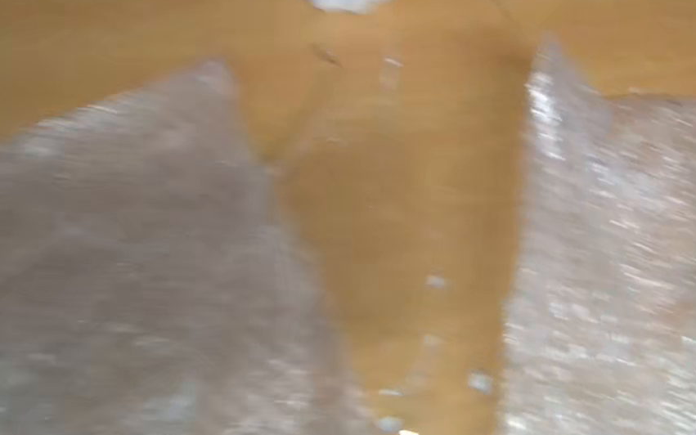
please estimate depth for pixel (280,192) 30.9 centimeters.
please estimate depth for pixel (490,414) 27.9 centimeters.
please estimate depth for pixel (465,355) 28.6 centimeters.
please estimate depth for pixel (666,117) 32.5 centimeters.
